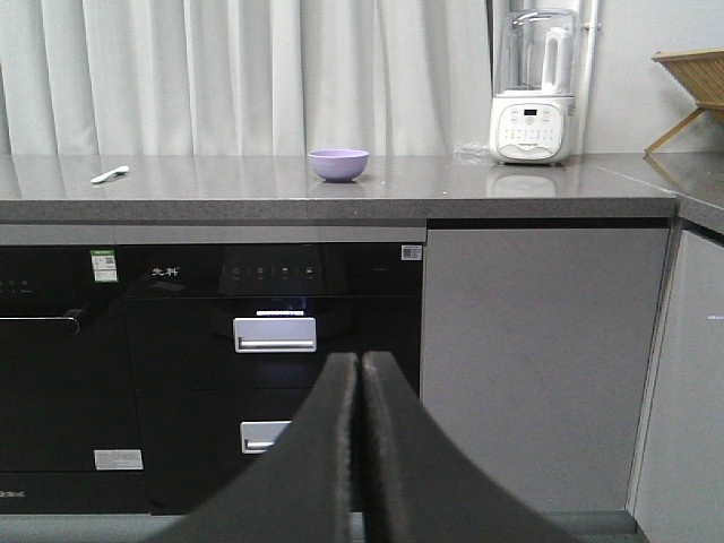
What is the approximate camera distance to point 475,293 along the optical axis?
110.8 centimetres

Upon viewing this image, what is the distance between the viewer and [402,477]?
0.073m

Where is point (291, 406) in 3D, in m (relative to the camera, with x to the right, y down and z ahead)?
(-0.149, 0.322, 1.186)

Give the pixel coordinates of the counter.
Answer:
(543, 187)

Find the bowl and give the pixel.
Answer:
(338, 164)

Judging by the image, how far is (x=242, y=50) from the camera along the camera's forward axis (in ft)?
5.094

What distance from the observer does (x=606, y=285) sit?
110.1 cm

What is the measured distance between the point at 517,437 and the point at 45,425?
0.993m

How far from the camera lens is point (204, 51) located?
61.58 inches

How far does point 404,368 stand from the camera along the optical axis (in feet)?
3.806

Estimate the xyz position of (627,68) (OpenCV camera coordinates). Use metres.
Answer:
(0.739, -0.519, 1.581)

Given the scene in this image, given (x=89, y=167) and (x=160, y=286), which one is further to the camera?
(x=89, y=167)

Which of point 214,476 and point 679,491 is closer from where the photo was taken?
point 679,491

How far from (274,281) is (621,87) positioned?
1155mm

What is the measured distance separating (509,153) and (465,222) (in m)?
0.422

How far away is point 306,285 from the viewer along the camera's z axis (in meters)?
1.104

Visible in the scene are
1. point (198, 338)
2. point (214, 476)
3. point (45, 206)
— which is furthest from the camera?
point (214, 476)

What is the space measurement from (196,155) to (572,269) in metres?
1.088

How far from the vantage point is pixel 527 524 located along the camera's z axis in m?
0.062
